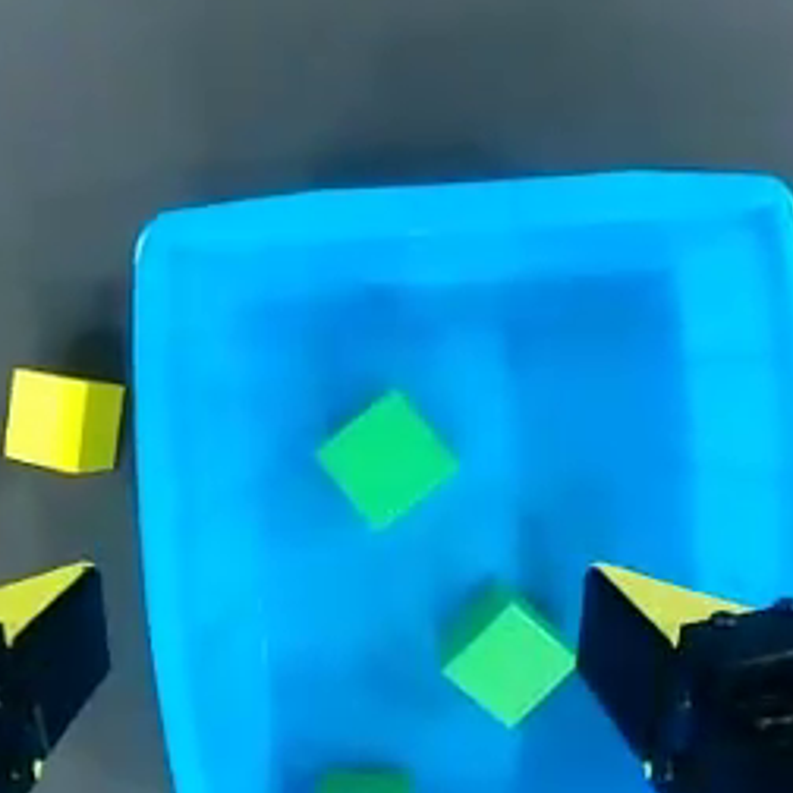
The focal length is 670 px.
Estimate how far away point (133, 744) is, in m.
0.21
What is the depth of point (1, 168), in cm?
24.2
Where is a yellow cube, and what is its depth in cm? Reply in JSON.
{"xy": [64, 426], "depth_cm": 19.6}
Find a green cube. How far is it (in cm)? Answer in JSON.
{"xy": [385, 457], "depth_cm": 17.9}
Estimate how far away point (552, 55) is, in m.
0.23
